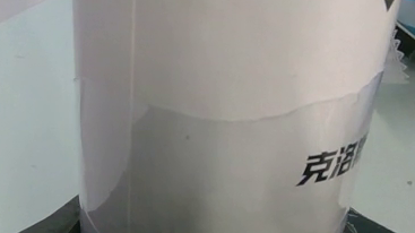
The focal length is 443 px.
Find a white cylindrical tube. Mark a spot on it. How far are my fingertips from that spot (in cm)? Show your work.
Where the fingertips would meet: pixel (207, 195), depth ≈ 14.9 cm
White cylindrical tube: pixel (232, 151), depth ≈ 7.4 cm
Ahead = object depth - fingertip depth = 7.4 - 14.9 = -7.5 cm
Right of the fingertips ≈ 0.5 cm
Down from the fingertips ≈ -1.6 cm
Distance = sqrt(ahead^2 + right^2 + down^2) = sqrt((-7.5)^2 + 0.5^2 + (-1.6)^2) = 7.7 cm
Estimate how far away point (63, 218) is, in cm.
11.7
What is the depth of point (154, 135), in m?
0.075
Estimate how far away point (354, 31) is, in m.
0.072
